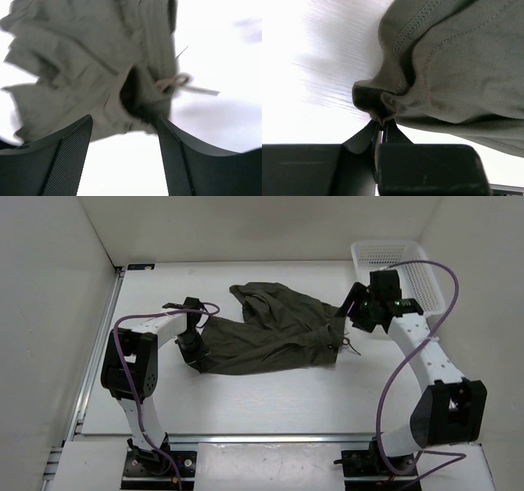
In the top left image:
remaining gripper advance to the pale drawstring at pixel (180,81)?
11.9 cm

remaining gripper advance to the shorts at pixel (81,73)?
18.9 cm

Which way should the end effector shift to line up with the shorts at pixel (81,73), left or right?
left

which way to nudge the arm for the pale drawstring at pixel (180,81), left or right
right

